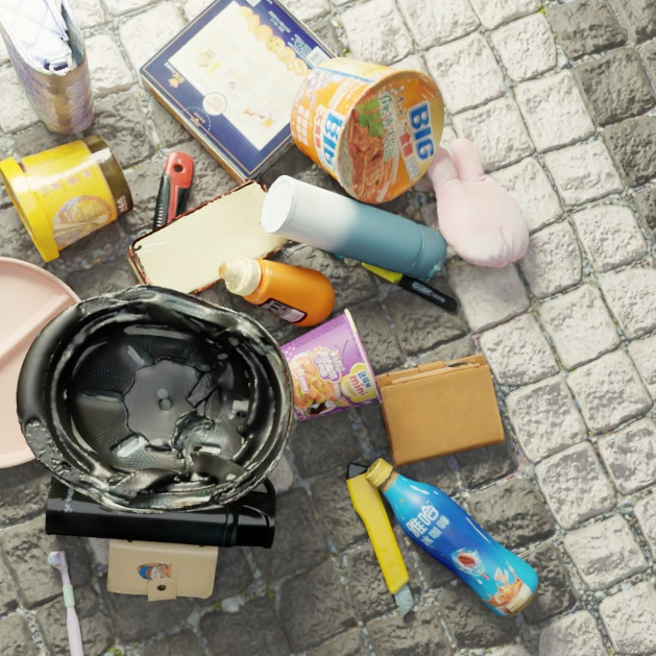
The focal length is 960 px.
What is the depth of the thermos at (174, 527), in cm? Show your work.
Opposite edges: (44, 514), (276, 514)
Actual span across the view ≈ 25.3 cm
Apparent span = 276 - 44 = 232 px
Distance from the camera = focal length * actual span / apparent span = 960 * 25.3 / 232 = 104.7 cm
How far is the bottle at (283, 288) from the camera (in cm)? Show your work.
Opposite edges: (222, 263), (329, 317)
Actual span across the view ≈ 13.1 cm
Apparent span = sqrt((329 - 222)^2 + (317 - 263)^2) = 120 px
Distance from the camera = focal length * actual span / apparent span = 960 * 13.1 / 120 = 104.8 cm
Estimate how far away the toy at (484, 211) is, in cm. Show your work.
Opposite edges: (437, 151), (517, 261)
Actual span across the view ≈ 15.6 cm
Apparent span = sqrt((517 - 437)^2 + (261 - 151)^2) = 136 px
Distance from the camera = focal length * actual span / apparent span = 960 * 15.6 / 136 = 110.1 cm
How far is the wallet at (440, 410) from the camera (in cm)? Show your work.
Opposite edges: (384, 420), (496, 395)
Actual span across the view ≈ 13.1 cm
Apparent span = sqrt((496 - 384)^2 + (420 - 395)^2) = 115 px
Distance from the camera = focal length * actual span / apparent span = 960 * 13.1 / 115 = 109.4 cm
